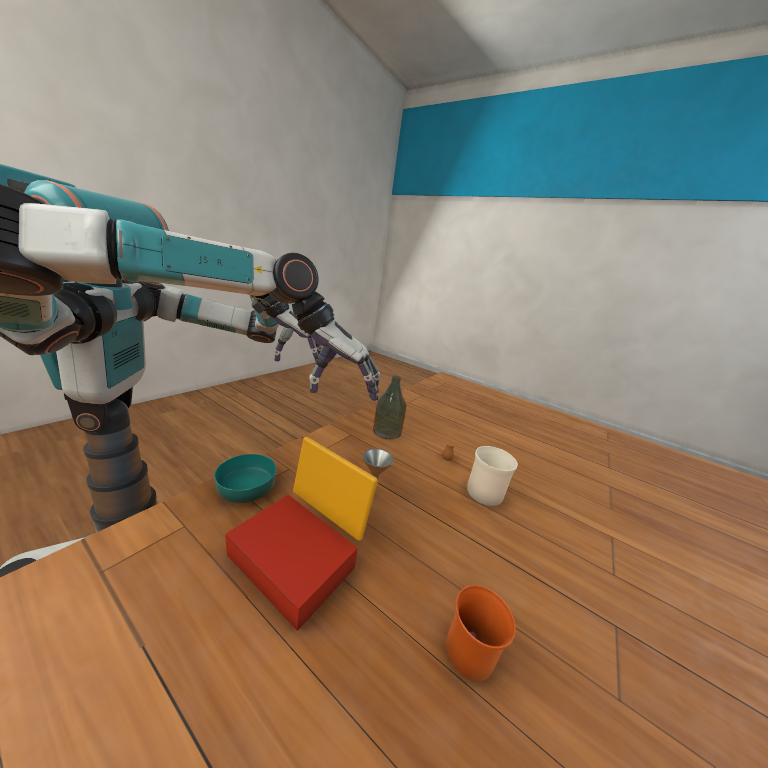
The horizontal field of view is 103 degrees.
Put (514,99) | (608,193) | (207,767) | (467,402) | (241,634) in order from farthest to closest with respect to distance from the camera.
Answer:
(514,99) → (608,193) → (467,402) → (241,634) → (207,767)

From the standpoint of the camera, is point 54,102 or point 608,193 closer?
point 54,102

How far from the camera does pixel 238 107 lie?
240.0 cm

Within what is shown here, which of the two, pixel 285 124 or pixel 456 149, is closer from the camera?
pixel 285 124

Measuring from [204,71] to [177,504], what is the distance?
303.1cm

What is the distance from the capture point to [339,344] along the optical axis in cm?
51.0

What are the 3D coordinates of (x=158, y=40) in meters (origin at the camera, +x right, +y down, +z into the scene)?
(-1.441, -2.195, 1.930)

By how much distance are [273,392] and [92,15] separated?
102.02 inches

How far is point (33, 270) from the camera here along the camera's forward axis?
1.074 feet

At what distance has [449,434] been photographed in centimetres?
112.7

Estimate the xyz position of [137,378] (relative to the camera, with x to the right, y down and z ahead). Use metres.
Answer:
(-0.722, -0.016, 0.885)

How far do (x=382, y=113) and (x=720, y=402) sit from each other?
472.3 centimetres

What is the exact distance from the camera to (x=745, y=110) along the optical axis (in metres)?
2.37

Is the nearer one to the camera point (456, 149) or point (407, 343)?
point (456, 149)

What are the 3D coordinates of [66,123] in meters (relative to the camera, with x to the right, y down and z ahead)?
(-1.830, -1.501, 1.741)

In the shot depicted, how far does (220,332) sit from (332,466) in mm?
2771

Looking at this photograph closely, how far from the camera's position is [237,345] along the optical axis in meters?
3.05

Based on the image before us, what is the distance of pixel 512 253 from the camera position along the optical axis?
354.7cm

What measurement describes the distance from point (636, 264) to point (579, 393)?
4.593 feet

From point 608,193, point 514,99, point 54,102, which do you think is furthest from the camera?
point 514,99

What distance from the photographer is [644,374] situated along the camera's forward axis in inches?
122.57

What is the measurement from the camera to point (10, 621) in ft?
1.43

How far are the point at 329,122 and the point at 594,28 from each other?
94.25 inches
